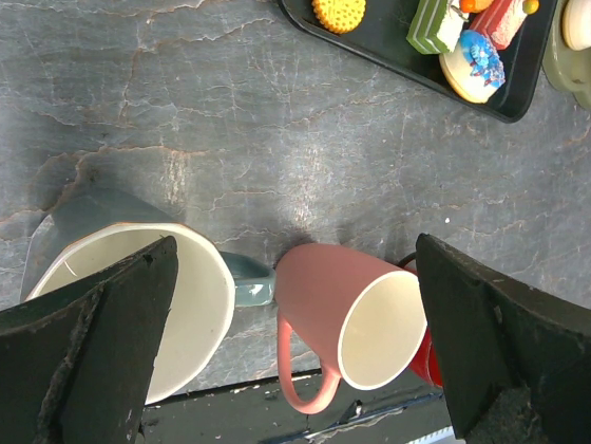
Q1. Judging sizes from this photo as if everything were the same distance away, would you underestimate or overestimate the size of the whitish mug relative to the blue-iced doughnut?
A1. Overestimate.

Q2. If the blue-iced doughnut slides left in the image, does the sideways gap between it and the whitish mug get smaller?
A2. Yes.

Q3. A person facing toward the camera: which side of the blue-iced doughnut is the whitish mug on for them, left or right?
A3. Right.

Q4. Does the blue-iced doughnut fall short of being as close to the camera as the whitish mug?
A4. Yes.

